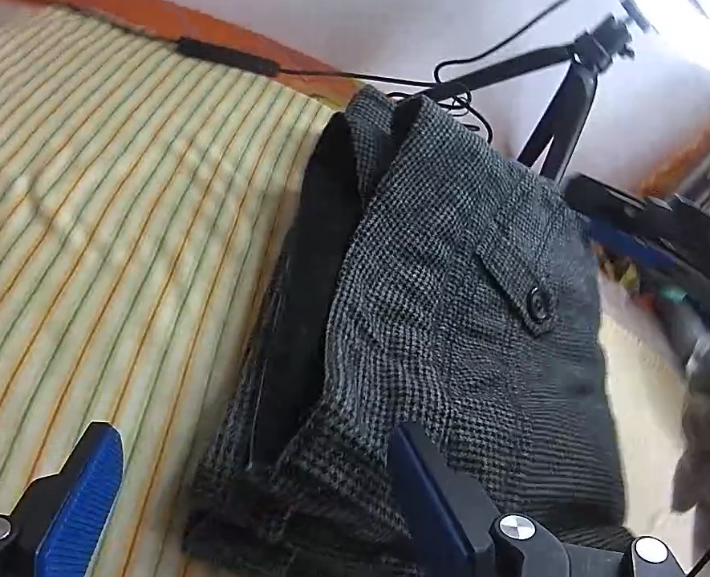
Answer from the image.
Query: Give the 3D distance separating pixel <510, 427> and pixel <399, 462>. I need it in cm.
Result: 8.4
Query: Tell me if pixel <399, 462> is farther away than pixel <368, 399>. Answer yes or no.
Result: No.
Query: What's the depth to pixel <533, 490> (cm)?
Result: 16.2
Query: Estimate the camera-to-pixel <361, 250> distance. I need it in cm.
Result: 19.1
